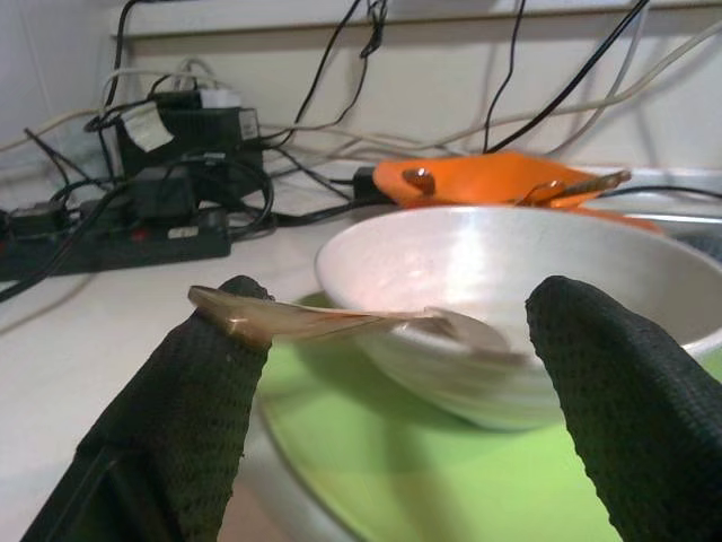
closer to camera (the power strip at pixel (114, 242) vs the spot at (582, 191)): The spot at (582, 191).
measured depth of the spot at (535, 303): 10 centimeters.
straight-line distance the spot at (582, 191) to the power strip at pixel (114, 242): 35 centimeters.
farther one between the spot at (573, 377) and the spot at (412, 259): The spot at (412, 259).
sensor-to-spot at (334, 446) distance: 17 centimeters.
z offset the spot at (520, 123) from the spot at (507, 289): 28 centimeters.
